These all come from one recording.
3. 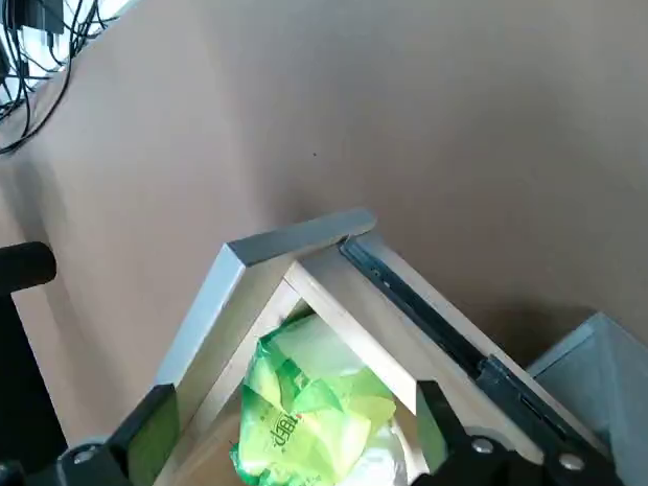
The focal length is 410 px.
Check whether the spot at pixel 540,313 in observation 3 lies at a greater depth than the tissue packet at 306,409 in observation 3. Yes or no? Yes.
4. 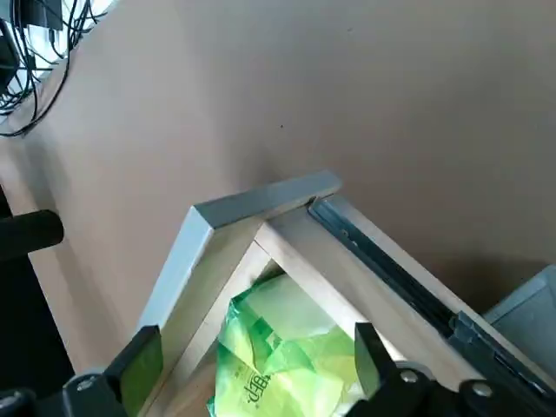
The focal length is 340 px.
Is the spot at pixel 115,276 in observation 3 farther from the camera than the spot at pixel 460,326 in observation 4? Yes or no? Yes.
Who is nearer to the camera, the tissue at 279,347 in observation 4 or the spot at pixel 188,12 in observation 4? The tissue at 279,347 in observation 4.
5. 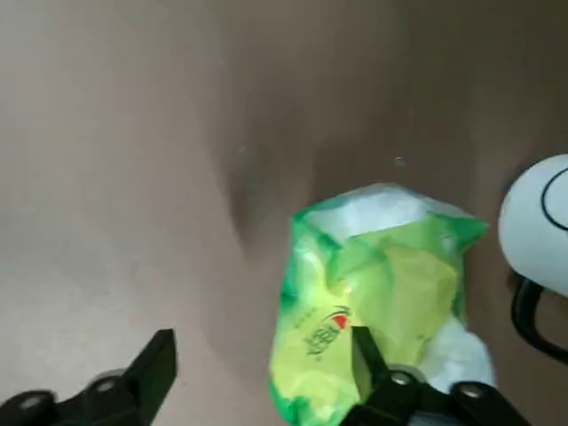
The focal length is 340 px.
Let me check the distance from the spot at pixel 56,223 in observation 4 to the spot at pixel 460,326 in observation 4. About 0.918 m.
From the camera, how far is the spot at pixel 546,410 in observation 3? About 0.218 m.
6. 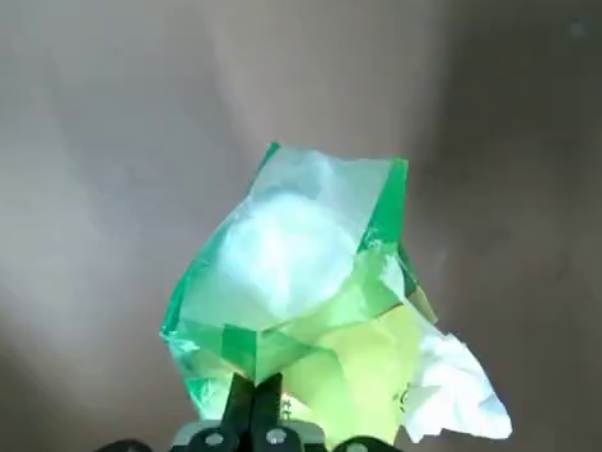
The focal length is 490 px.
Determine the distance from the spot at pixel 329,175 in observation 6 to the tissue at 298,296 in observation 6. About 0.046 m.
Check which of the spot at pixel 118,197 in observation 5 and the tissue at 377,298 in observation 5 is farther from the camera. The spot at pixel 118,197 in observation 5.
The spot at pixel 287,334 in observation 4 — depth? About 0.183 m.
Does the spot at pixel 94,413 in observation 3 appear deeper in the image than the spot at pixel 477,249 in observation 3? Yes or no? Yes.
